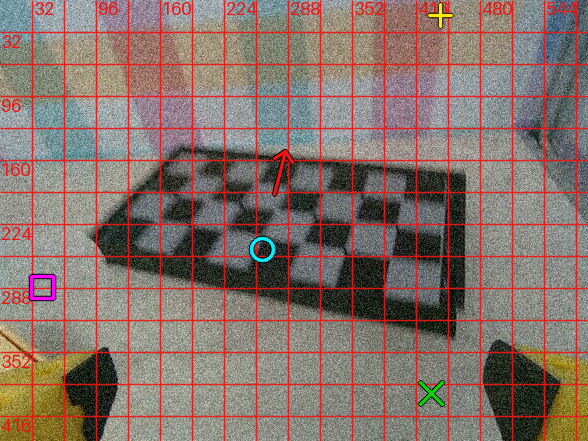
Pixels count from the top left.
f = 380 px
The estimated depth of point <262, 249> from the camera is 34.9 cm.
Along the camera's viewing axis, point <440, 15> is 47.6 cm out.
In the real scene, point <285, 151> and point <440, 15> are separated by 26.7 cm, point to point.
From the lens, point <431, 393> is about 27.7 cm away.
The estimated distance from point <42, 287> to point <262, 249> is 24.3 cm.
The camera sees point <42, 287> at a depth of 39.5 cm.
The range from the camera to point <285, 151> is 56.8 cm.
